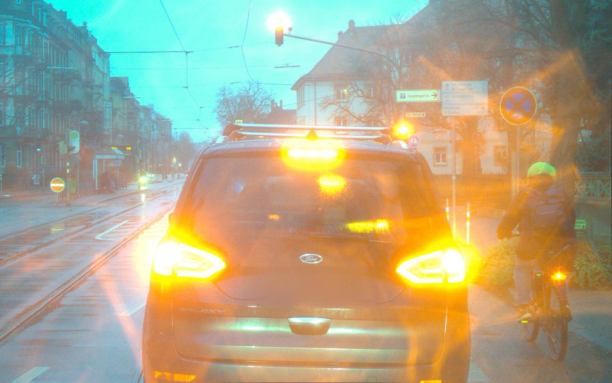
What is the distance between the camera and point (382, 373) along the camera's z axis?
18.1 feet

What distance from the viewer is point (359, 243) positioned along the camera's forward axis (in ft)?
18.1

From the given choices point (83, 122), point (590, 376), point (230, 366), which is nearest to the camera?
point (230, 366)

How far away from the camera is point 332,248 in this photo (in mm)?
5523

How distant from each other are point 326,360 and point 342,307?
271 mm

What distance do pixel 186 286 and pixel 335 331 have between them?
2.65 feet

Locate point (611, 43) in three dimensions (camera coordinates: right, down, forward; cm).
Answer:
(552, -256, 1959)

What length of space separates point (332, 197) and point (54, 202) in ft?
141

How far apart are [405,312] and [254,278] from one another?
2.56 ft

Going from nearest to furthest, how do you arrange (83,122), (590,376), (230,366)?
(230,366), (590,376), (83,122)

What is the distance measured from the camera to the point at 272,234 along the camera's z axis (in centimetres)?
556

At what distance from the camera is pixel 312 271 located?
550 centimetres

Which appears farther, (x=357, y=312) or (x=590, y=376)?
(x=590, y=376)

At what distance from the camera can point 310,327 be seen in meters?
5.52

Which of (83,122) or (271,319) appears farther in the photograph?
(83,122)

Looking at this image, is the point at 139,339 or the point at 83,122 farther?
the point at 83,122

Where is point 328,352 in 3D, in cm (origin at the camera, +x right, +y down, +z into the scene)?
(12, 82, 551)

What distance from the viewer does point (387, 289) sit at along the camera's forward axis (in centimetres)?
564

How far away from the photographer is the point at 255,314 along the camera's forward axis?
5.51 metres

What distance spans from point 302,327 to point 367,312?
335 millimetres

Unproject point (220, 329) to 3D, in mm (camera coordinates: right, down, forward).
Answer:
(-417, 706, 5482)

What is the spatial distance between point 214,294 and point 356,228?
2.59ft

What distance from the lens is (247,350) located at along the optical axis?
550 centimetres
